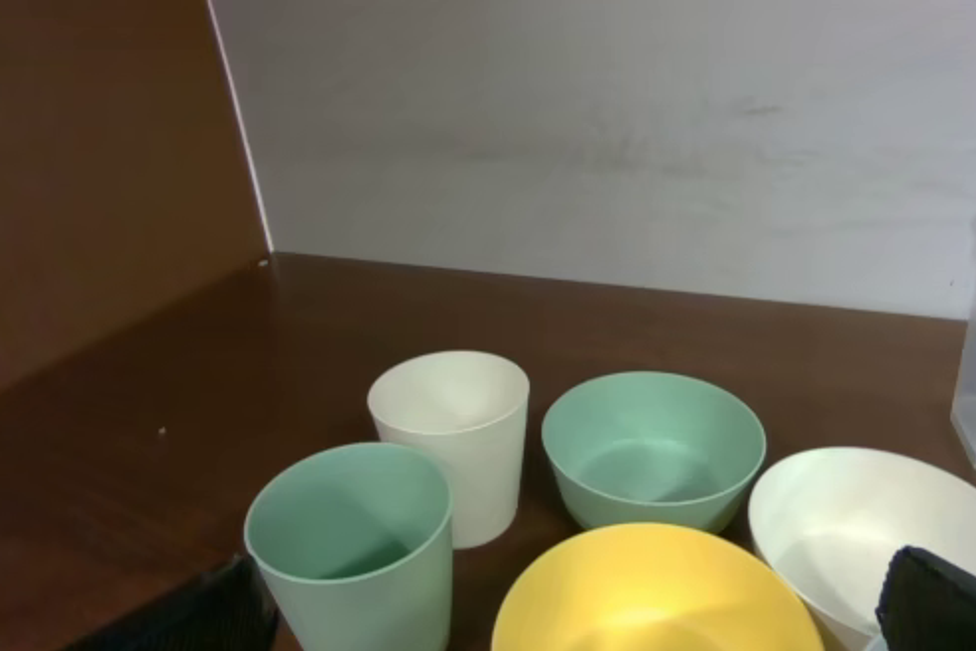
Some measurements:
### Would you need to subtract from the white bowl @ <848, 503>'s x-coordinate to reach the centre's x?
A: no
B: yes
B

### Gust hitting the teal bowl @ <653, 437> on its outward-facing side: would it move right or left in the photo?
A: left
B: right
A

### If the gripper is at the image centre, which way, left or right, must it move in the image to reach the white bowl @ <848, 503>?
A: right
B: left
A

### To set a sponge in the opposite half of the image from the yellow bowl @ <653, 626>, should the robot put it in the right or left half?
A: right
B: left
B

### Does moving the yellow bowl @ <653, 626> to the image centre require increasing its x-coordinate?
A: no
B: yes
A

